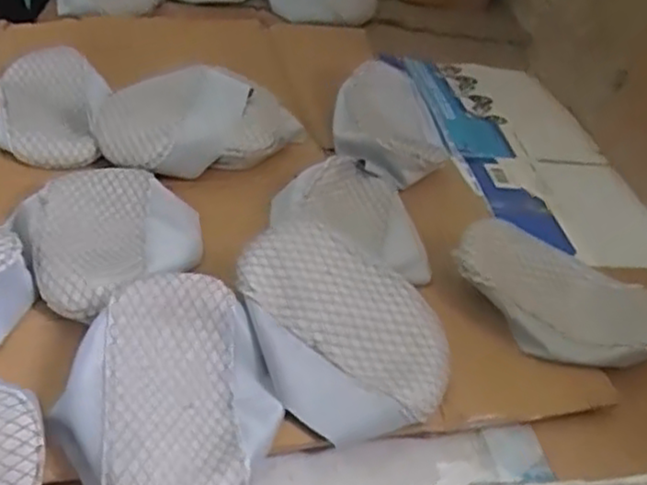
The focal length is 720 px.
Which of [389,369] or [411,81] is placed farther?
[411,81]

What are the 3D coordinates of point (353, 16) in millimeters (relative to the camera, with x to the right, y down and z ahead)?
(77, -586, 1857)

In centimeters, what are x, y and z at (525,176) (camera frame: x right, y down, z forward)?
(37.5, -12.2, 134.7)

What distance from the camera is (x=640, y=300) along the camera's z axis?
1.012 meters

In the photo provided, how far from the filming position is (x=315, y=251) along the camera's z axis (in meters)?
0.903

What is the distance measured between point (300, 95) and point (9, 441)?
1273mm

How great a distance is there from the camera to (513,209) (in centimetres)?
128.1

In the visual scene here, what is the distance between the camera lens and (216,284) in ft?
2.823

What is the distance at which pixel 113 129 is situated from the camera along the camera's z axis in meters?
1.182

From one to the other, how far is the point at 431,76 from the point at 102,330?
1.049 metres

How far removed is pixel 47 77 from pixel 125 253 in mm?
448

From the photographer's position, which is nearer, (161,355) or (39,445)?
(39,445)

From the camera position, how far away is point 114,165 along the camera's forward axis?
3.580ft

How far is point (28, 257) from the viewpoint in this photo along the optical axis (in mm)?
893

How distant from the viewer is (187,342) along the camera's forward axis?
0.838 metres

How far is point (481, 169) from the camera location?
135.3 cm

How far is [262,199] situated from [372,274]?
40.0cm

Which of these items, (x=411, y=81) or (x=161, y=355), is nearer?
(x=161, y=355)

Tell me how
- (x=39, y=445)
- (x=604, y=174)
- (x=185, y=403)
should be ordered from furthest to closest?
(x=604, y=174) > (x=185, y=403) > (x=39, y=445)

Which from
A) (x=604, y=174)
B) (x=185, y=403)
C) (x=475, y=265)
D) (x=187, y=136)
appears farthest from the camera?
(x=604, y=174)

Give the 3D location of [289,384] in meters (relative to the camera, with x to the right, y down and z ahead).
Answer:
(-0.039, 0.165, 0.832)

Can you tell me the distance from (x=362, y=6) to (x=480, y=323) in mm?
1134

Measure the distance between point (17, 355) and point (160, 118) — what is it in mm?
487
